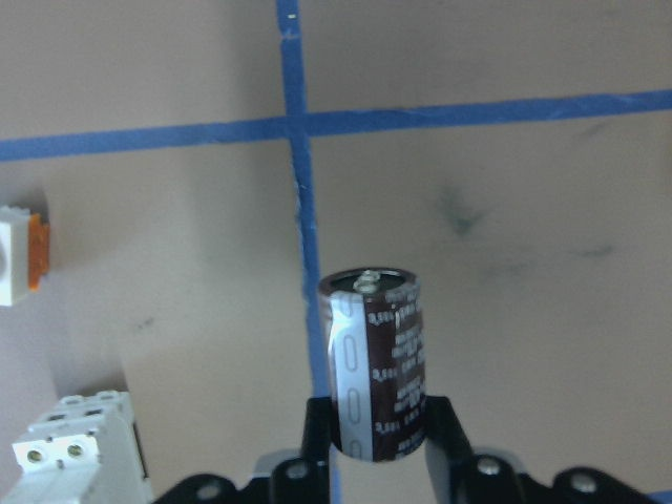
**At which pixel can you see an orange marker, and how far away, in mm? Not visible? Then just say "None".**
None

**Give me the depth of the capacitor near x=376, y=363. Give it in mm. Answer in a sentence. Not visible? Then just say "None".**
The distance between the lens and the capacitor near x=376, y=363 is 133mm.

